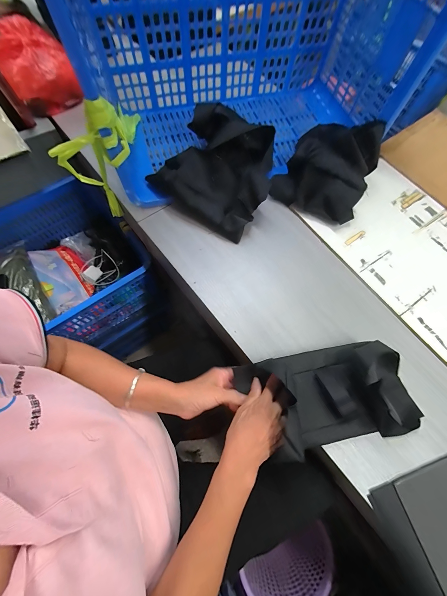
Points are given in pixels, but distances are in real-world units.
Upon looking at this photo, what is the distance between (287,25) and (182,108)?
0.305 meters

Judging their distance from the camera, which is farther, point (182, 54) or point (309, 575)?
point (309, 575)

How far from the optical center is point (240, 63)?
613mm

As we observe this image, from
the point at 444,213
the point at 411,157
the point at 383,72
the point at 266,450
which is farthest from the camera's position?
the point at 411,157

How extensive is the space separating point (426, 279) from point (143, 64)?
2.617 feet

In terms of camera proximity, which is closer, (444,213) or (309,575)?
(444,213)

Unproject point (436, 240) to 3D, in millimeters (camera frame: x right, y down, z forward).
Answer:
(486, -130, 553)

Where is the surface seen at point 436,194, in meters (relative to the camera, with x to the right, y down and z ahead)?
(0.537, -0.260, 0.609)

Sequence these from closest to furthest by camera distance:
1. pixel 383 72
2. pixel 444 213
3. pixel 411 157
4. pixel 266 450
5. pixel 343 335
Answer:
pixel 266 450 < pixel 343 335 < pixel 383 72 < pixel 444 213 < pixel 411 157

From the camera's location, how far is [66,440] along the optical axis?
224 millimetres

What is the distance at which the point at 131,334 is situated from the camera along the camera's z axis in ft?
3.117

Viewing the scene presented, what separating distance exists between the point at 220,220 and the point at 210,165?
114 millimetres

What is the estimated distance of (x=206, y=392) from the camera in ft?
1.287

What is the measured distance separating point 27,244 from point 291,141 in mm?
877

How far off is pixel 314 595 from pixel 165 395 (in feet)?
2.652

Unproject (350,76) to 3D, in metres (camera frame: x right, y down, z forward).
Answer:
(0.318, -0.552, 0.604)

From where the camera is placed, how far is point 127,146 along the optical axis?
1.400 ft

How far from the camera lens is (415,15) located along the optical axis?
0.435 meters

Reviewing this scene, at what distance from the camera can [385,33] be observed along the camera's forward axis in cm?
49.4

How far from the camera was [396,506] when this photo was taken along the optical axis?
1.373ft

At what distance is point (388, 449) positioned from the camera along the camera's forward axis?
40.5 centimetres

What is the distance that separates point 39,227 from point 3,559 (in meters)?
0.890

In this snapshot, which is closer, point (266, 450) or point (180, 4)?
point (266, 450)
